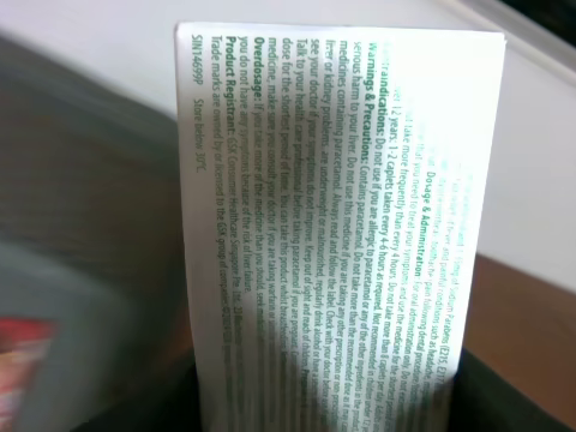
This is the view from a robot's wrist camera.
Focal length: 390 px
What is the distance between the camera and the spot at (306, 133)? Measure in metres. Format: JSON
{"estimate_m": 0.064}
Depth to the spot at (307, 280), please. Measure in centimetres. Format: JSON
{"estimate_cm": 7.0}
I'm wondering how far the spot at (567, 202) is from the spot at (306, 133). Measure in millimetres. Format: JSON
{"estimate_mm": 743}
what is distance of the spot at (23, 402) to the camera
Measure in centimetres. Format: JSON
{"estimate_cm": 37.3}
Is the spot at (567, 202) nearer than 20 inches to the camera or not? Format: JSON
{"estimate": false}
